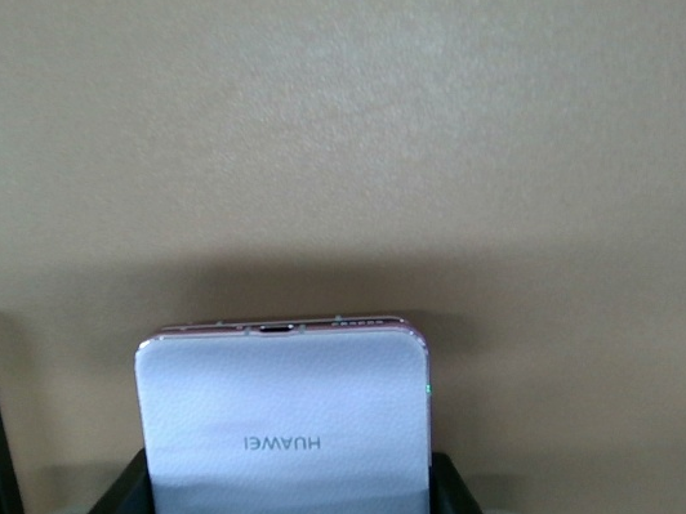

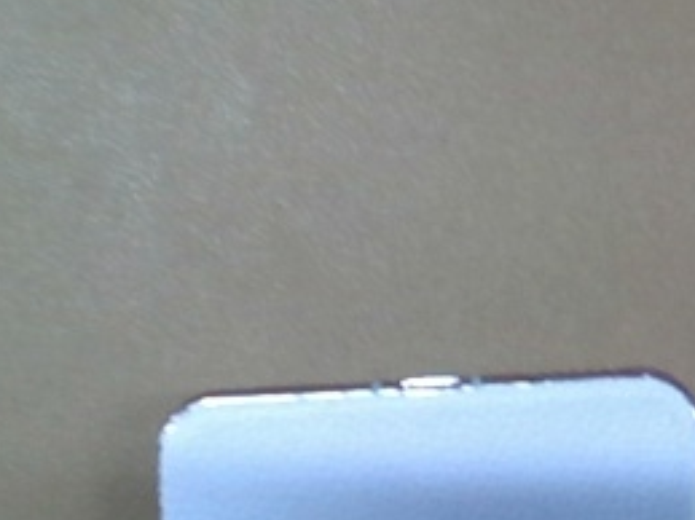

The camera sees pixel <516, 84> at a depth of 15.6 cm.
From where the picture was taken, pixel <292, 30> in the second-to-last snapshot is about 12.7 cm away.
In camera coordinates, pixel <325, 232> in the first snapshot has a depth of 13.3 cm.
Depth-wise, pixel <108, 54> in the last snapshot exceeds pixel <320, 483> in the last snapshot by 3.0 cm.
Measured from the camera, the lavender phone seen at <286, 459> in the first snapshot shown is 12.4 cm away.
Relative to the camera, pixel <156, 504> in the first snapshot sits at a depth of 12.6 cm.
